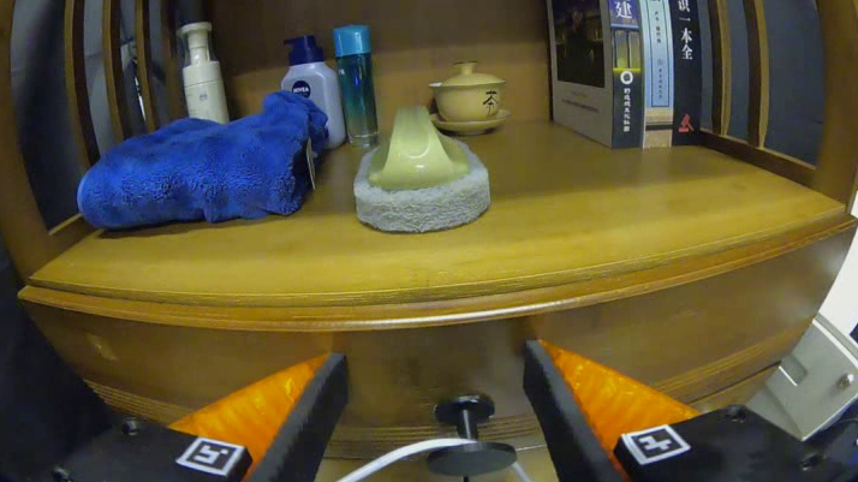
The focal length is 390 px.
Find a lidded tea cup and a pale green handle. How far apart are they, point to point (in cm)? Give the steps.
Lidded tea cup: at (469, 96), depth ~ 39.7 cm
Pale green handle: at (421, 180), depth ~ 19.8 cm
Offset across the image ~ 12.0 cm
Depth offset = 39.7 - 19.8 = 19.9 cm
Distance = sqrt(offset across the image**2 + depth offset**2) = sqrt(12.0**2 + 19.9**2) = 23.2 cm
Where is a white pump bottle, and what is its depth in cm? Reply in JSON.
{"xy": [203, 72], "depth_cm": 36.3}
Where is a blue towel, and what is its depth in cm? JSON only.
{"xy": [197, 171], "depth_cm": 20.6}
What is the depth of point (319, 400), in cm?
10.8
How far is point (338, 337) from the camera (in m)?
0.14
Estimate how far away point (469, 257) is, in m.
0.17
